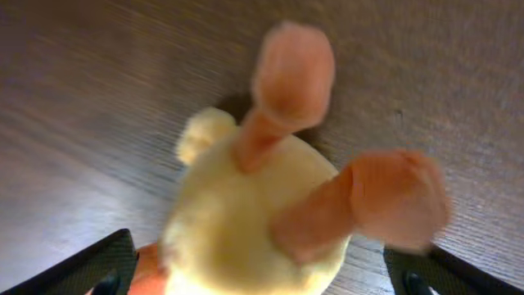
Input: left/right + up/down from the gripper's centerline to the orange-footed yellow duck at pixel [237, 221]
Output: Left 7 mm; up 12 mm
